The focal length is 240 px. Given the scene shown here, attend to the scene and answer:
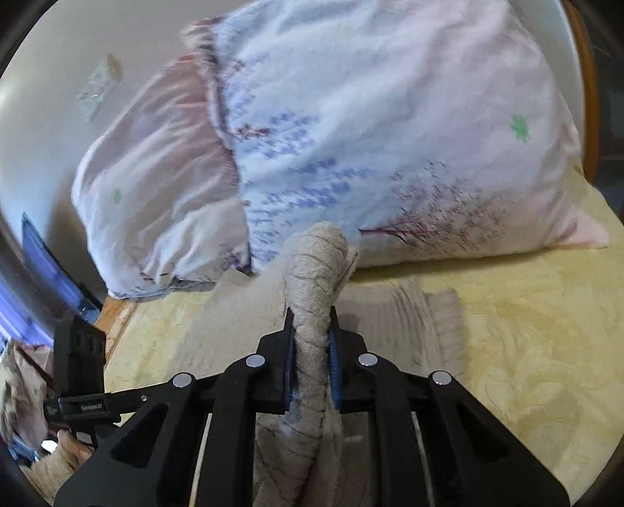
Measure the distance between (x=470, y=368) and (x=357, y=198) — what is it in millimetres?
173

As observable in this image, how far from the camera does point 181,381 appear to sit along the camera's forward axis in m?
0.06

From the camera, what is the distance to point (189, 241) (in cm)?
31.3

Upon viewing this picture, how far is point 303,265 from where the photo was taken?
0.382 ft

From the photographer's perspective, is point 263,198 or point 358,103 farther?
point 263,198

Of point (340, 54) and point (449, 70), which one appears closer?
point (449, 70)

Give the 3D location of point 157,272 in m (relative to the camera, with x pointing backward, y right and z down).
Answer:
(-0.359, -0.270, 0.033)

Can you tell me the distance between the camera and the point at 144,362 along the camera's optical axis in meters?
0.28

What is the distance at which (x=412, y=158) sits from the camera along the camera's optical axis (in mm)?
167

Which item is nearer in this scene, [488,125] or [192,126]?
[488,125]

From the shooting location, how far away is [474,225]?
17.2 centimetres

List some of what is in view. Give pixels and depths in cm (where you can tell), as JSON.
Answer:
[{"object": "sweater", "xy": [316, 273], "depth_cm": 11.4}, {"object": "wall socket", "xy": [97, 85]}]

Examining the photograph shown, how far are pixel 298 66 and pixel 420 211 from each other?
17.6cm

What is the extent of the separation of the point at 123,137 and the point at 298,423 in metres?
0.41

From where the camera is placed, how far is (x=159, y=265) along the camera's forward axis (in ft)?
1.15

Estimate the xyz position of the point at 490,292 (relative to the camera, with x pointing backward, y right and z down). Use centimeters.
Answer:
(-18.0, 16.9, 3.7)

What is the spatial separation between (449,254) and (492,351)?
0.331 feet

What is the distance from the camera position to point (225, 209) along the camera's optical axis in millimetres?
303
